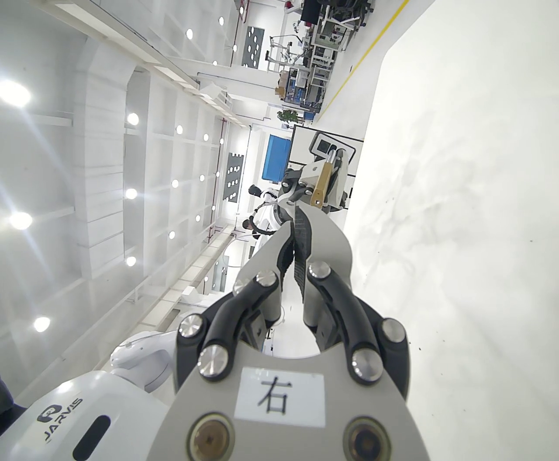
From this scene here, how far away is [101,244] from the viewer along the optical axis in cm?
320.9

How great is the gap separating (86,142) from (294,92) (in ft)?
14.757

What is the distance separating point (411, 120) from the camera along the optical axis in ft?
1.114

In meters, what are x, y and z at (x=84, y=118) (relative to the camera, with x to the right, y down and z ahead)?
(-2.632, -1.334, 2.520)

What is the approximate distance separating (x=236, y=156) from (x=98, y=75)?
13.679 feet

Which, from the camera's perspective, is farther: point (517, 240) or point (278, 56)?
point (278, 56)

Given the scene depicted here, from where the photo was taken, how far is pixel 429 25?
31.9 centimetres

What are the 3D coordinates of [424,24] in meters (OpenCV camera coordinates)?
(0.237, -0.337, 0.337)

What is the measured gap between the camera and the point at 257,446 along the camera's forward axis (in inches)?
1.67

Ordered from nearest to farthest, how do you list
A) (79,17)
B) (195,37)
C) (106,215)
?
(79,17), (106,215), (195,37)

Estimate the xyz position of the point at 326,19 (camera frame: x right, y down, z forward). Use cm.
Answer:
(74.0, -362.6, 362.4)

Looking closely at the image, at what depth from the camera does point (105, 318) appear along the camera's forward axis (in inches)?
134.41

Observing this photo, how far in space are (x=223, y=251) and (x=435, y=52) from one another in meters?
6.870

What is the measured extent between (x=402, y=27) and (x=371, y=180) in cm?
267.5

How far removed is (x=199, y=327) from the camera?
6.9 centimetres

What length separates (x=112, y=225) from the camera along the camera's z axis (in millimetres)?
3352

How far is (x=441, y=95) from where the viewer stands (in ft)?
0.895

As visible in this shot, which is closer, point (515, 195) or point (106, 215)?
point (515, 195)

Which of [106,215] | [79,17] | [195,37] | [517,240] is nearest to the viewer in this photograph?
[517,240]

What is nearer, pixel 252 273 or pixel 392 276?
pixel 252 273

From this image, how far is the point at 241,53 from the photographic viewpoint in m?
5.929

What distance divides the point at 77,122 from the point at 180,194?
2.892 metres

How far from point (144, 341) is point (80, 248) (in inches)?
144.76
